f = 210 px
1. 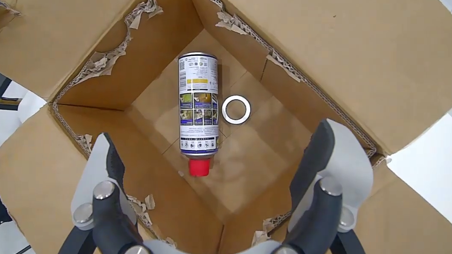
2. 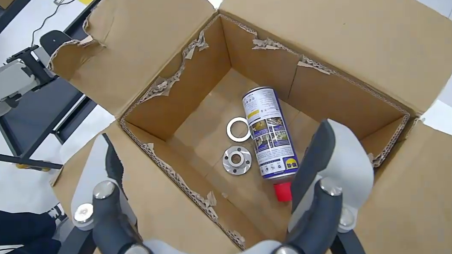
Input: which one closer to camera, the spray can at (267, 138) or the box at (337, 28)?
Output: box
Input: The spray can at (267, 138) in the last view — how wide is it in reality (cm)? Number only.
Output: 6
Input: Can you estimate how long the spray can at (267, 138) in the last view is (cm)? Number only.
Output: 19
